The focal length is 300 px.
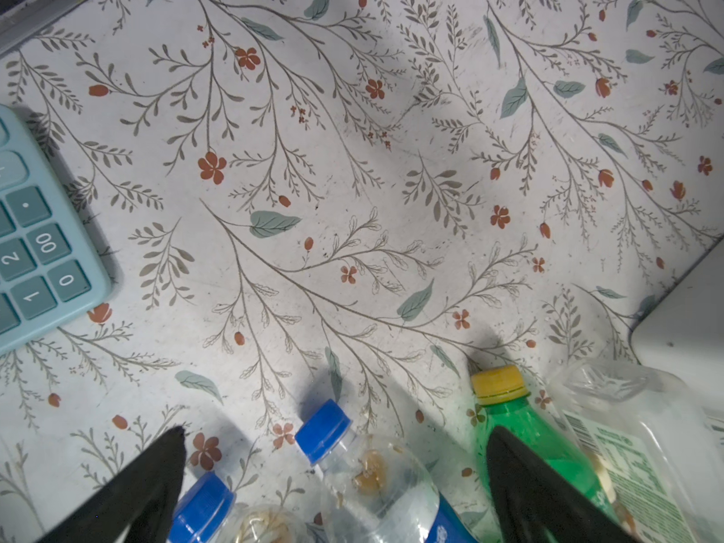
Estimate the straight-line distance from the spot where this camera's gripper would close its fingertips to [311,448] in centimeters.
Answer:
8.2

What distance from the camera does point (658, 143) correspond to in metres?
0.287

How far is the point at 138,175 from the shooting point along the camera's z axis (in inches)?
6.90

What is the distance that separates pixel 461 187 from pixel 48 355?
280 mm

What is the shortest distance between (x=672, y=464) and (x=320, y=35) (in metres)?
0.321

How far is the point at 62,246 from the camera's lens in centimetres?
15.0

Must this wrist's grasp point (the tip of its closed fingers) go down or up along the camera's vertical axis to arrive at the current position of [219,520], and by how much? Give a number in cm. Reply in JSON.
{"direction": "down", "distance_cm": 6.3}

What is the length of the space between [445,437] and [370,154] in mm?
189

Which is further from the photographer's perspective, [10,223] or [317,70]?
[317,70]

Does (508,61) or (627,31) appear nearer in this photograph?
(508,61)

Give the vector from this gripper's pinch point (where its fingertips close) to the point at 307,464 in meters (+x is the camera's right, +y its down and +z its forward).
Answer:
(-0.026, 0.062, 0.095)

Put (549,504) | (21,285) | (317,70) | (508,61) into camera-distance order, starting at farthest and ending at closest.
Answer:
(508,61), (317,70), (21,285), (549,504)

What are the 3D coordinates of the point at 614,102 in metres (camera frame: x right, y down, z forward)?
(0.211, -0.134, 0.279)

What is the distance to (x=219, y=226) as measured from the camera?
186mm

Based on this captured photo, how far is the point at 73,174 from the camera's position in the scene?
0.544 feet

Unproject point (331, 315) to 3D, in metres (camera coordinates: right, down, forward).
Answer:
(-0.021, 0.027, 0.200)

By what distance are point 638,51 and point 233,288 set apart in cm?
38.7

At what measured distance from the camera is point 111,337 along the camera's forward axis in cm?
16.4

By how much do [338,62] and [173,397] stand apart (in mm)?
234

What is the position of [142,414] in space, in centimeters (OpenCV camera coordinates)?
(-12.8, 7.8, 16.6)

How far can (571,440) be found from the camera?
0.780 feet

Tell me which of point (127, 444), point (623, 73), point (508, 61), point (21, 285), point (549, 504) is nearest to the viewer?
point (549, 504)

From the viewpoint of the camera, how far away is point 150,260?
0.173 meters

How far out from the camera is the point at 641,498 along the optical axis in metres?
0.202

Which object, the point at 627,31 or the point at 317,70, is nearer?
the point at 317,70

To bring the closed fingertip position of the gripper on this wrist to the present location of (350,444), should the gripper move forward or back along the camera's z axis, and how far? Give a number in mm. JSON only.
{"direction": "forward", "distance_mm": 85}

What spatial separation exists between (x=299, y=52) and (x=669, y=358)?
0.327 metres
